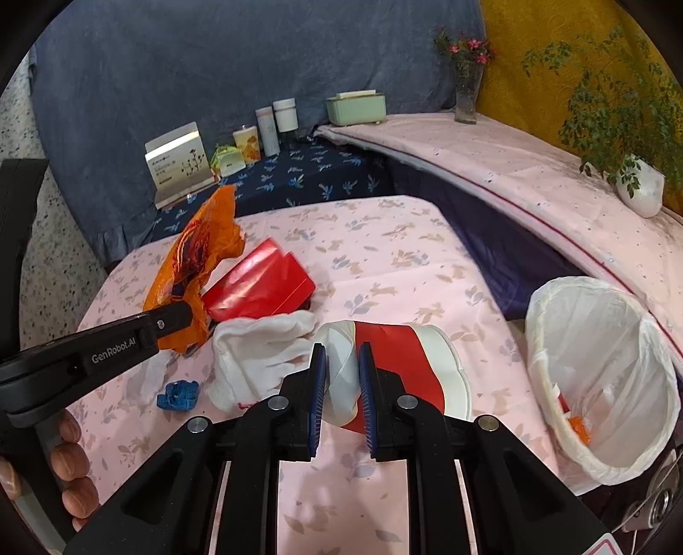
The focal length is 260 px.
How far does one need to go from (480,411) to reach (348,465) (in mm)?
110

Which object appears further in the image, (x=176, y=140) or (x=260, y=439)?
(x=176, y=140)

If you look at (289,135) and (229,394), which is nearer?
(229,394)

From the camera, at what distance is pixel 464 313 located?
24.3cm

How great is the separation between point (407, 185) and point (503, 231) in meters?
0.363

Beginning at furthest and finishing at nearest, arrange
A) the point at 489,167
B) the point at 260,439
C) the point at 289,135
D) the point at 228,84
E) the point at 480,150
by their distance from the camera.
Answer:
the point at 289,135 → the point at 228,84 → the point at 480,150 → the point at 489,167 → the point at 260,439

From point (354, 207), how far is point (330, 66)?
756 mm

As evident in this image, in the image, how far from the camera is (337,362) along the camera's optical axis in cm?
11.5

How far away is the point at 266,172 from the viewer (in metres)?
0.724

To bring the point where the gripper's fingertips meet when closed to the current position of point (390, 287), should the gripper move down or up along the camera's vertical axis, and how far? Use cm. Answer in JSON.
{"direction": "up", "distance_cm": 3.7}

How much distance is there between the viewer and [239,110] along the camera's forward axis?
0.731m

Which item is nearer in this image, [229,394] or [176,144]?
[229,394]

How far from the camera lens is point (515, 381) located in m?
0.182

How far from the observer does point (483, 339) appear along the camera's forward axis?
21.8 centimetres

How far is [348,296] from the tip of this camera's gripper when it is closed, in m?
0.155

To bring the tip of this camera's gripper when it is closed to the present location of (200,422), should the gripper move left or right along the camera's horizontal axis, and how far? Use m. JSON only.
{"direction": "left", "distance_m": 0.043}

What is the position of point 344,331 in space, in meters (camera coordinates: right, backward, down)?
(0.001, -0.125, 0.021)

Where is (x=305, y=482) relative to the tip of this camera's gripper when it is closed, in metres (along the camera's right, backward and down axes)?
(-0.029, -0.024, 0.106)

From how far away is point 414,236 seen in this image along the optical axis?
34.0 cm

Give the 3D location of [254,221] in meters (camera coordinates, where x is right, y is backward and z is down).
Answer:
(-0.152, -0.425, -0.112)

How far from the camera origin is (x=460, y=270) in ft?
0.932

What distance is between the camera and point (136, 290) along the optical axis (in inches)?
13.80

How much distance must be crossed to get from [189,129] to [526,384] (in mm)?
1068

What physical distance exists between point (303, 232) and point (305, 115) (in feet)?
2.425

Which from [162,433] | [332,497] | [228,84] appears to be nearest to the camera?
[332,497]

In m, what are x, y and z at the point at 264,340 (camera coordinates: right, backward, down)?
(-0.067, -0.216, 0.046)

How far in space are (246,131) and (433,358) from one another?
91.6 cm
